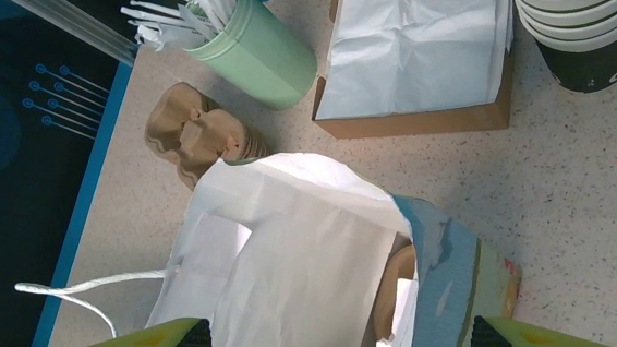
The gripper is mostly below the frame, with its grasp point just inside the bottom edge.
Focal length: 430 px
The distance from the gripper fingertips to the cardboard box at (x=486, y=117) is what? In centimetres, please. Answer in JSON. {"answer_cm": 36.1}
